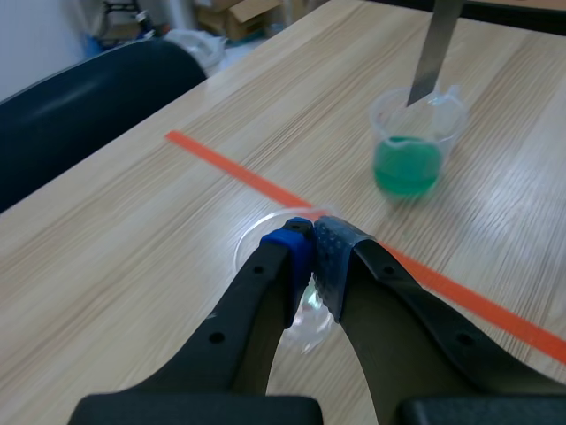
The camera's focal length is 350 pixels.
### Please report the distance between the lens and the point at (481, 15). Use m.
0.644 meters

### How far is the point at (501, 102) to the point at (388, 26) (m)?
0.284 meters

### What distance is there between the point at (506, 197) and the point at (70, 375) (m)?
0.469 meters

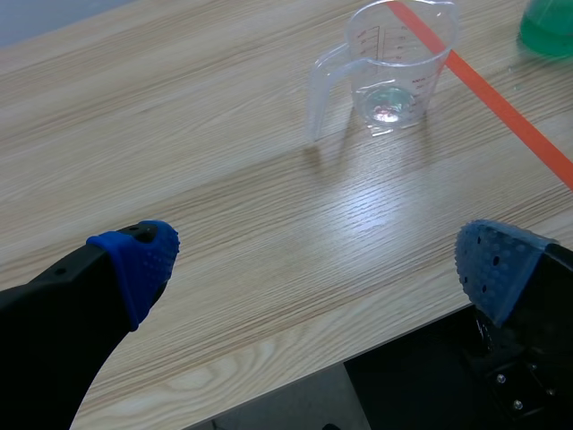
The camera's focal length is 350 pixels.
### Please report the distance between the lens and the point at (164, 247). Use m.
0.099 meters

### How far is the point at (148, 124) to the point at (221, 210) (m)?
0.159 meters

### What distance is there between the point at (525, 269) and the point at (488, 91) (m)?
0.340 meters

